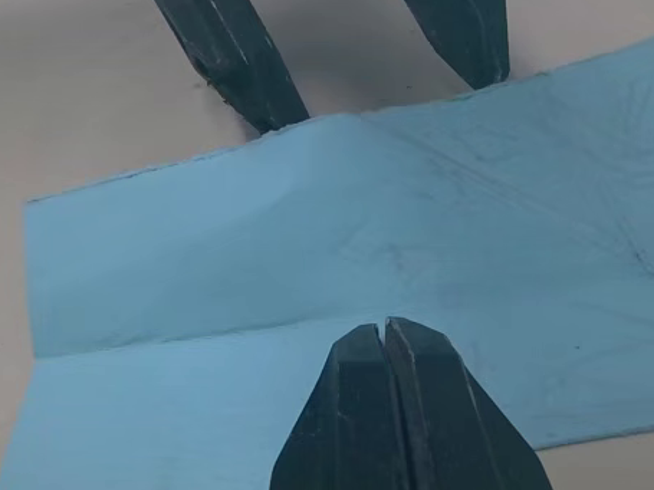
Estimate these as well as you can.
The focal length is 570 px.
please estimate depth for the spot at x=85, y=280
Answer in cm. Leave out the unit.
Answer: 12.2
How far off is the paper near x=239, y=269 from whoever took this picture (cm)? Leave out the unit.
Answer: 11.8
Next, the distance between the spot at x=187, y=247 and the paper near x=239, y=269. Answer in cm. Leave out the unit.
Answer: 1.2
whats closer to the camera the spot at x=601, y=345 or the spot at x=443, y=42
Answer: spot at x=601, y=345
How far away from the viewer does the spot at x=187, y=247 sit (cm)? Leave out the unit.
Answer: 12.1
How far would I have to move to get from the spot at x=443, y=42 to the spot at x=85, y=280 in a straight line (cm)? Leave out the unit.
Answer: 9.4
